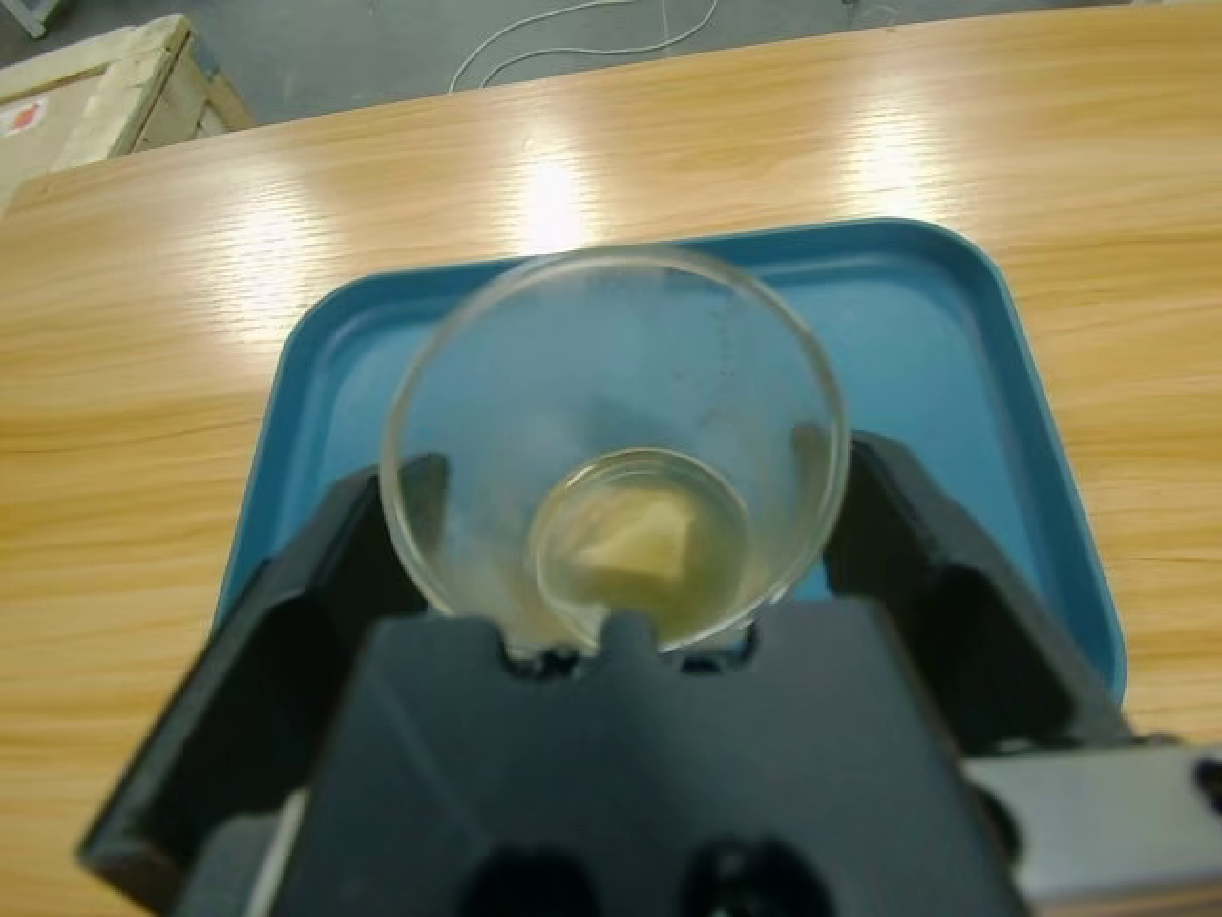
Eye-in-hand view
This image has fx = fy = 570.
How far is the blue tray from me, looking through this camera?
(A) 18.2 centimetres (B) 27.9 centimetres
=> A
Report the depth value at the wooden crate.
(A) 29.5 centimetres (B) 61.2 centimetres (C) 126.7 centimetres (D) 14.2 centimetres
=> B
